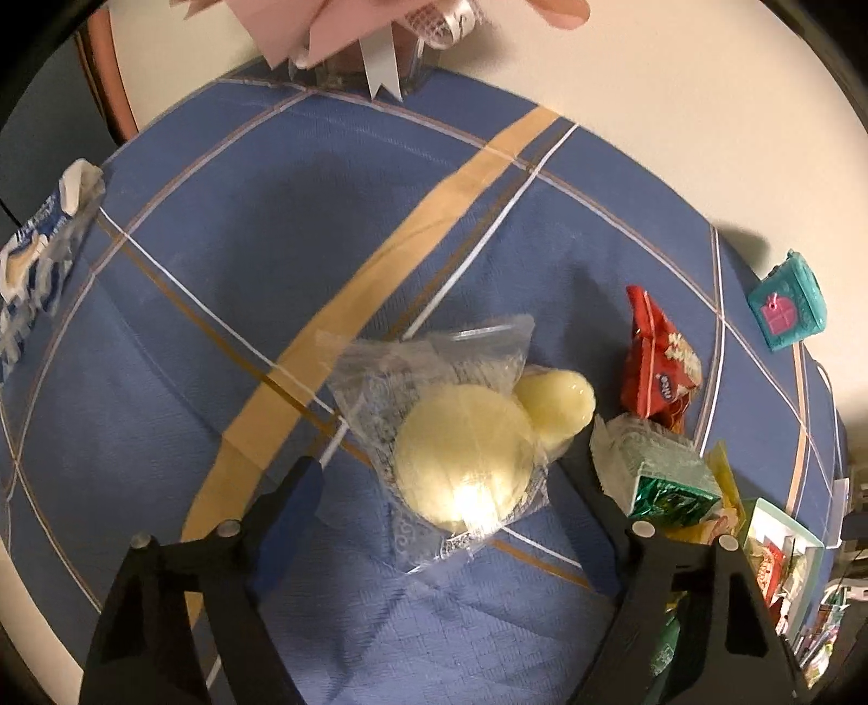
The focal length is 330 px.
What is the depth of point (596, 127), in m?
0.254
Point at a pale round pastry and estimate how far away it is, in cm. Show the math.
Location: (465, 446)
Edge pixels: (440, 527), (486, 388)
Size in the image = sqrt((486 - 440)^2 + (527 - 388)^2) = 146 px
Real size: about 5.1 cm
Depth = focal length * real size / size in the image = 330 * 5.1 / 146 = 11.5 cm
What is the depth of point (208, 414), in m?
0.132
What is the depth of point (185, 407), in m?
0.131
